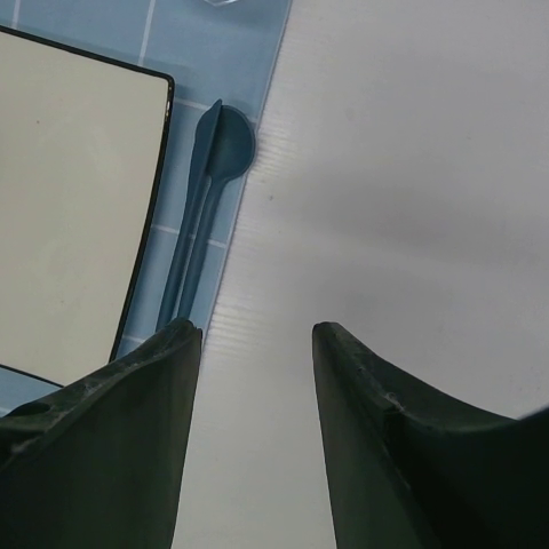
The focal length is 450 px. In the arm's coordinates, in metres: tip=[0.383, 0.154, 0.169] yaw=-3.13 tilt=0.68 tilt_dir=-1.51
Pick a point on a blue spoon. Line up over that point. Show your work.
Blue spoon: pixel (233, 145)
Going straight down, the gripper lands at: (267, 255)
Gap right in the image ≈ -0.021 m
Gap up in the image ≈ 0.070 m
Image right, in the arm's axes = (cos(yaw), sin(yaw)) = (cos(-3.13), sin(-3.13)) = (-1.000, -0.012)
Image up, in the arm's axes = (-sin(yaw), cos(yaw)) = (0.012, -1.000)
Move = gap right · image right + gap up · image up = -0.021 · (-1.000, -0.012) + 0.070 · (0.012, -1.000) = (0.022, -0.070) m
Goal = tip + move = (0.383, 0.154) + (0.022, -0.070) = (0.405, 0.084) m
Length of the move = √(0.022² + (-0.070)²) = 0.073 m
Lined up already (within 0.02 m)? 0.073 ≥ 0.02, so no
